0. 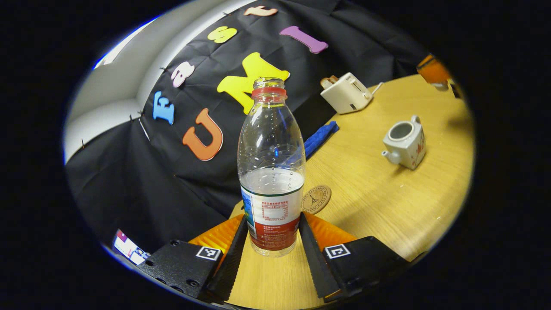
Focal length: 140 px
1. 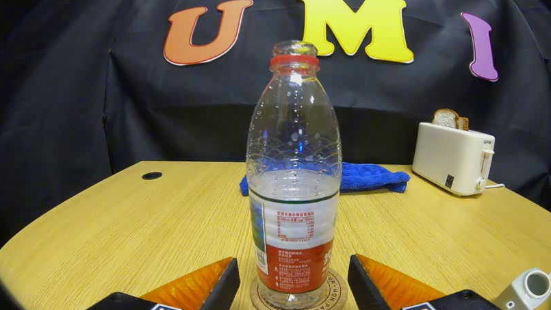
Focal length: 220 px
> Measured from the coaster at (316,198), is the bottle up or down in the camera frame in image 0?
up
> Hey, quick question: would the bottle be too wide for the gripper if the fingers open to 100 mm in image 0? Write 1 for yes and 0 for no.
0
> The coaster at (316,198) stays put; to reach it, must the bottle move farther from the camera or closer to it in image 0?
farther
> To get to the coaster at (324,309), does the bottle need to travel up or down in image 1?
down
